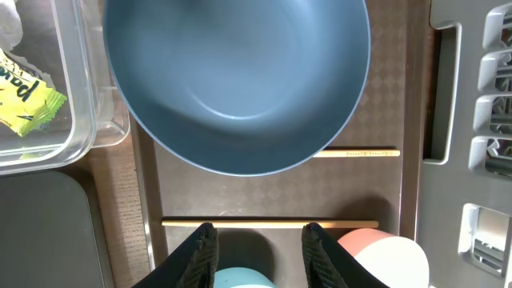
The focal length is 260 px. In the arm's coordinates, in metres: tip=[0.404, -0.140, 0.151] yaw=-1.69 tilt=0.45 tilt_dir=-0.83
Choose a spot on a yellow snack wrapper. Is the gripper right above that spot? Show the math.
Yellow snack wrapper: at (30, 101)
Going straight down, the gripper lands at: (214, 172)
Error right in the picture ≈ -0.118 m
Error up in the picture ≈ 0.052 m
Picture right, in the arm's axes = (cos(yaw), sin(yaw)) = (cos(-1.69), sin(-1.69)) = (-0.119, -0.993)
Picture up, in the arm's axes = (-sin(yaw), cos(yaw)) = (0.993, -0.119)
Move = error right * picture right + error up * picture up = -0.118 * (-0.119, -0.993) + 0.052 * (0.993, -0.119) = (0.066, 0.111) m
Goal = tip + move = (0.404, -0.140) + (0.066, 0.111) = (0.470, -0.029) m
Distance to move = sqrt(0.066^2 + 0.111^2) = 0.129 m
Lined up (within 0.02 m)? 0.129 >= 0.02, so no
